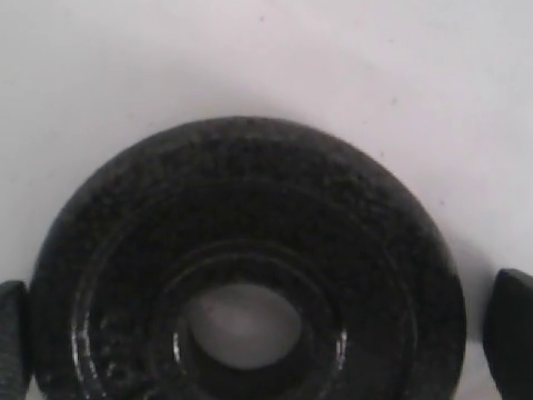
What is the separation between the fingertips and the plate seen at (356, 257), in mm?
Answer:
27
